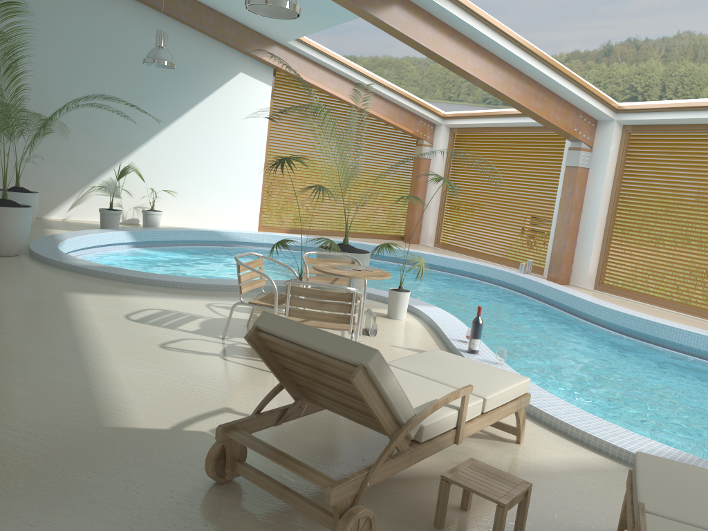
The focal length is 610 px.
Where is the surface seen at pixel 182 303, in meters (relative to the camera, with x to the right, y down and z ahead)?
(-1.81, 0.40, 6.46)

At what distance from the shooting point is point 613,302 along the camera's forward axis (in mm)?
10121

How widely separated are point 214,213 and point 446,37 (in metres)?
6.55

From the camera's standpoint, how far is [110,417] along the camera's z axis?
11.6 feet

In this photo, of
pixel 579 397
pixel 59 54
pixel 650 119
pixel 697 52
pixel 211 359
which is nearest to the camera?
pixel 211 359

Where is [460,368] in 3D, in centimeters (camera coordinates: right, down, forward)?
(66, 64, 380)

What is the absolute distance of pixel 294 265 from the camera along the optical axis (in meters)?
11.6

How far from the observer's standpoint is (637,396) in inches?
237

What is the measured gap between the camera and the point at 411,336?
626 cm

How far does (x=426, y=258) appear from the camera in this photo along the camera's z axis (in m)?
13.3

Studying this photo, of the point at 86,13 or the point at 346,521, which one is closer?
the point at 346,521

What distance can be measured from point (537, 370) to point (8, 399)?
493cm

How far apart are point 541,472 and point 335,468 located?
1.20m

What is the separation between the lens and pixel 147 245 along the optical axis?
38.2 feet

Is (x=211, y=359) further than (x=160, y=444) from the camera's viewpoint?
Yes

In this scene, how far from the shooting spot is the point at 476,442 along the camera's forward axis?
3.81 metres

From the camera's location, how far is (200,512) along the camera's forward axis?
8.88 feet

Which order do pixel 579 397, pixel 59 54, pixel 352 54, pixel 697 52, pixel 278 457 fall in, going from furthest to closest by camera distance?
pixel 352 54
pixel 697 52
pixel 59 54
pixel 579 397
pixel 278 457

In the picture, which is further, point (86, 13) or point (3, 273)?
point (86, 13)

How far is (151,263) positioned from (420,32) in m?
5.57

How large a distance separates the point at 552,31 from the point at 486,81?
10.8m

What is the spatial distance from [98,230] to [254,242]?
3447mm

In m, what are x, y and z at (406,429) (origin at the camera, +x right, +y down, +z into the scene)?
(0.23, 0.72, 2.71)
